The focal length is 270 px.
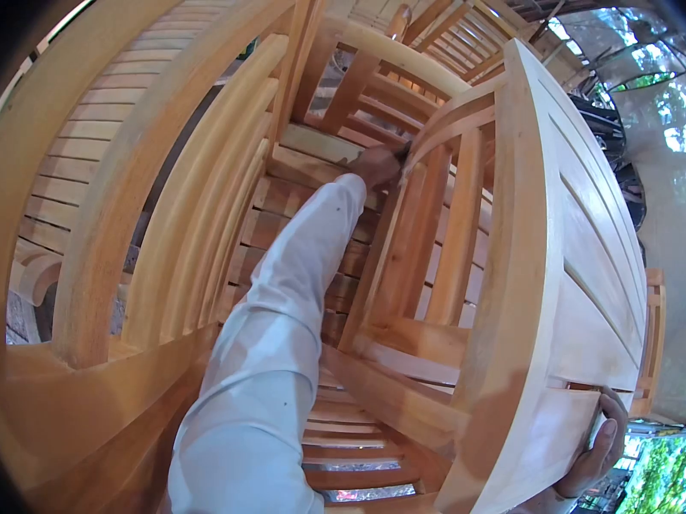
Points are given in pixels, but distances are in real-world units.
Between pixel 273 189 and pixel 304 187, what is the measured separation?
0.224 ft

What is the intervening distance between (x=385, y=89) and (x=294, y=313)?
48.5 cm

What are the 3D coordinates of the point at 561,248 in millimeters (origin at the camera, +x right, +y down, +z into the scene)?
(150, -8, 136)

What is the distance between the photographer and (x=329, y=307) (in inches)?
21.93

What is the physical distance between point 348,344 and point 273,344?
0.216 meters

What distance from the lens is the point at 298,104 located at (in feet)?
1.677

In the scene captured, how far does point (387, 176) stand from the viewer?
18.13 inches

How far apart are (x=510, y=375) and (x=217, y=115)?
265 mm

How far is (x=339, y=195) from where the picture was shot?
368 mm

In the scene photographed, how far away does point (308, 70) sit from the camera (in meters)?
0.435

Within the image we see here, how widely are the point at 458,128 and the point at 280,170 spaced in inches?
14.68

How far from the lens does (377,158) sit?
0.464m

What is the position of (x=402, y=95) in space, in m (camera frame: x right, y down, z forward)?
(0.121, -0.345, 0.475)

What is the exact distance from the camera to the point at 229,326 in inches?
9.64

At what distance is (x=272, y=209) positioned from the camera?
53.7cm

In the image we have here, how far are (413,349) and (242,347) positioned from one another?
0.163 meters

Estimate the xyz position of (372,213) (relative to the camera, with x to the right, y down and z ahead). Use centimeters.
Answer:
(6.8, -10.3, 61.5)

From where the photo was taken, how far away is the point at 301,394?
20.5cm
